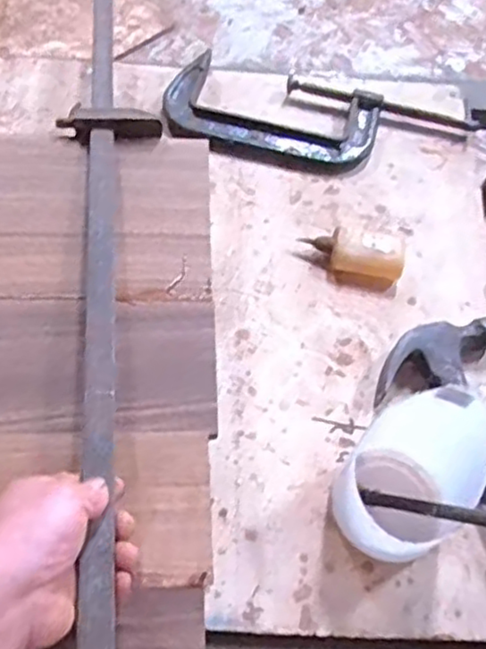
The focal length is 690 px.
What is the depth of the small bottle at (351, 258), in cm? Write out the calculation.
Opposite edges: (296, 239), (404, 257)
Actual span: about 10.8 cm
Apparent span = sqrt((404 - 296)^2 + (257 - 239)^2) = 109 px
Depth = focal length * actual span / apparent span = 690 * 10.8 / 109 = 68.4 cm
